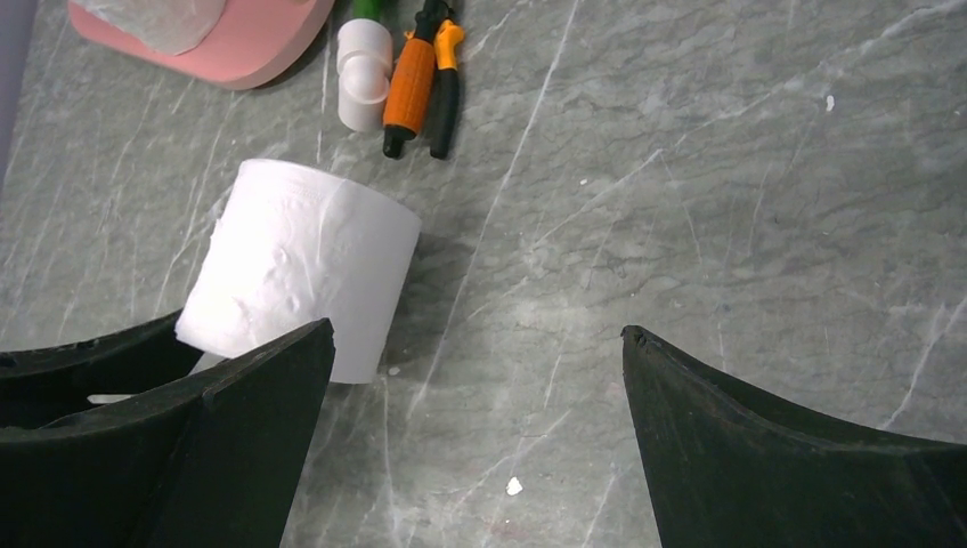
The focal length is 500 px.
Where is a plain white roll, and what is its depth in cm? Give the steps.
Location: (314, 239)
Edge pixels: (211, 245), (396, 302)
Size in pixels = √((396 - 211)² + (302 - 245)²) = 194 px
Physical size ≈ 9.8 cm
Depth = focal length × physical size / size in pixels = 500 × 9.8 / 194 = 25.3 cm
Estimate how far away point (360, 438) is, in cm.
33.2
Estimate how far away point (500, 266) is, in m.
0.309
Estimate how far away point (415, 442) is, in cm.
31.5
